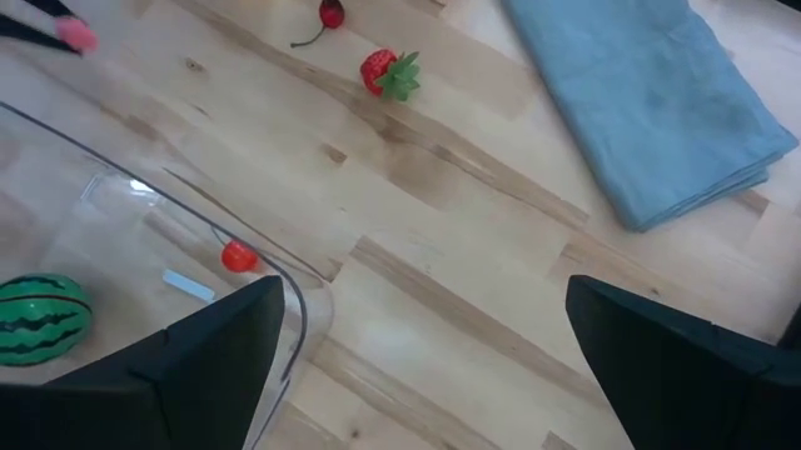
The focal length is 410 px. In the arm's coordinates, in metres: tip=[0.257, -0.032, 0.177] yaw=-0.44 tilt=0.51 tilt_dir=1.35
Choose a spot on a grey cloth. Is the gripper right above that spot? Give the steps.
Grey cloth: at (680, 135)
Where the gripper would land: (447, 284)
Offset right in the picture ≈ 0.168 m
Offset up in the picture ≈ 0.104 m
Picture right, in the arm's axes = (cos(yaw), sin(yaw)) = (cos(-0.44), sin(-0.44)) = (0.905, -0.426)
Picture up, in the arm's axes = (-sin(yaw), cos(yaw)) = (0.426, 0.905)
Move = offset right * picture right + offset up * picture up = 0.168 * (0.905, -0.426) + 0.104 * (0.426, 0.905) = (0.196, 0.023) m
New position = tip + move = (0.257, -0.032) + (0.196, 0.023) = (0.453, -0.009) m
Length of the move = sqrt(0.196^2 + 0.023^2) = 0.197 m
Lined up (within 0.02 m)? 0.197 >= 0.02, so no
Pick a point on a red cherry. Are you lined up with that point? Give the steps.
Red cherry: at (240, 258)
Where the gripper would land: (447, 284)
Offset right in the picture ≈ -0.145 m
Offset up in the picture ≈ 0.018 m
Picture right, in the arm's axes = (cos(yaw), sin(yaw)) = (cos(-0.44), sin(-0.44)) = (0.905, -0.426)
Picture up, in the arm's axes = (-sin(yaw), cos(yaw)) = (0.426, 0.905)
Move = offset right * picture right + offset up * picture up = -0.145 * (0.905, -0.426) + 0.018 * (0.426, 0.905) = (-0.124, 0.078) m
New position = tip + move = (0.257, -0.032) + (-0.124, 0.078) = (0.133, 0.046) m
Length of the move = sqrt((-0.124)^2 + 0.078^2) = 0.146 m
Lined up (within 0.02 m)? 0.146 >= 0.02, so no
